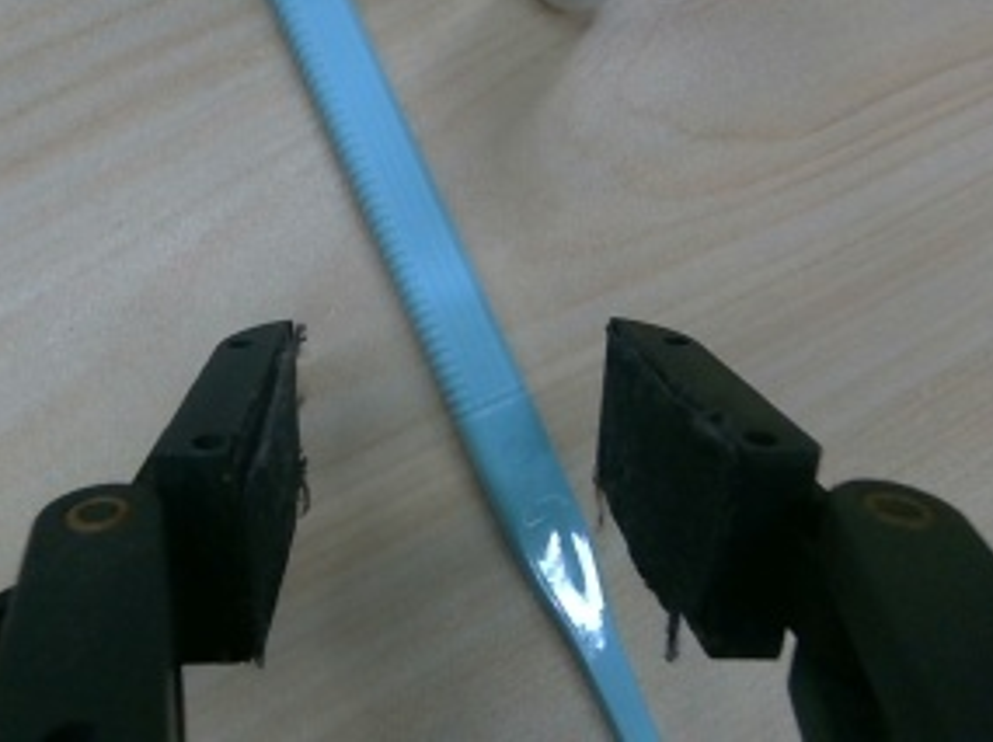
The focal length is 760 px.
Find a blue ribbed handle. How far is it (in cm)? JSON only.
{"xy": [479, 374], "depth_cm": 12.3}
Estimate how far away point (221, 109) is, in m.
0.127
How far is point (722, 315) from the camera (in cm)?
13.1
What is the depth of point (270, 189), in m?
0.126
